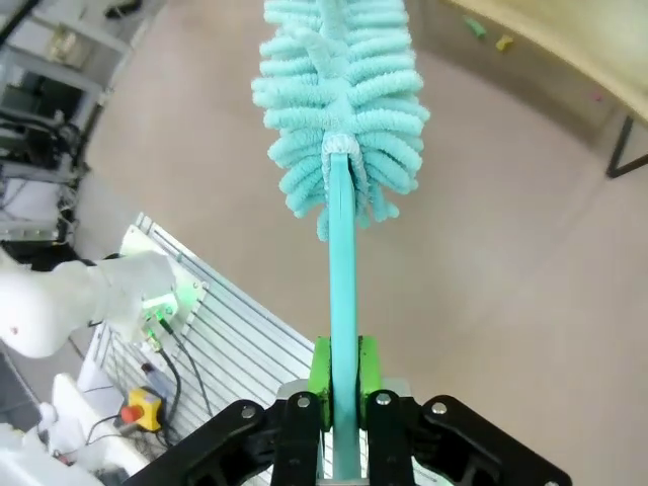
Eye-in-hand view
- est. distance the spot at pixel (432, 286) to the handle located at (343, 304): 12.8 inches
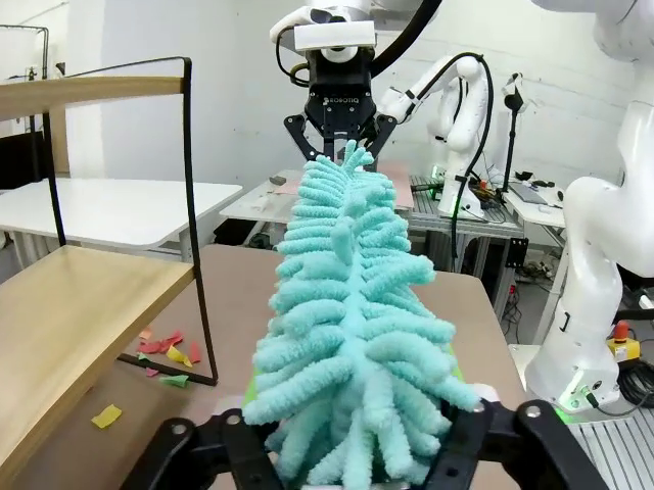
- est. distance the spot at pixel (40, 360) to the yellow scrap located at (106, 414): 7.5 inches
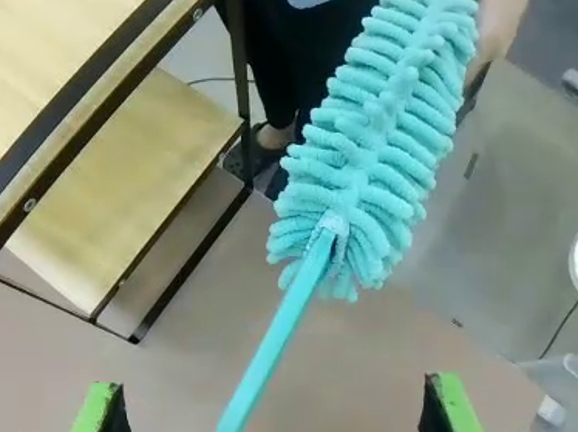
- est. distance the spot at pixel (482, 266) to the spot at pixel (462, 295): 3.7 inches
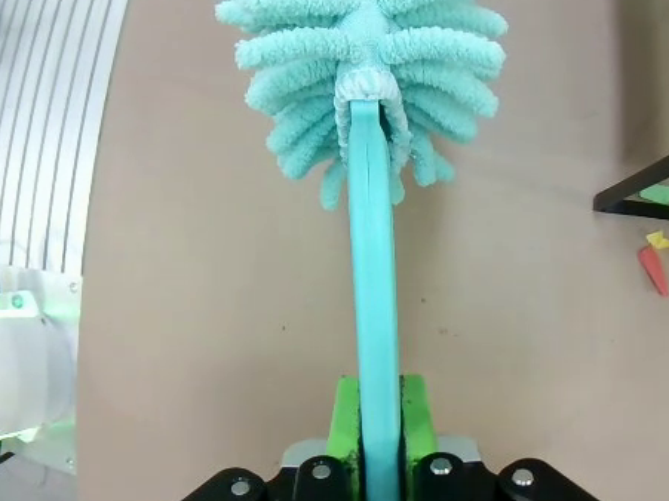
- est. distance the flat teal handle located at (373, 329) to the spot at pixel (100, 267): 15.0 inches
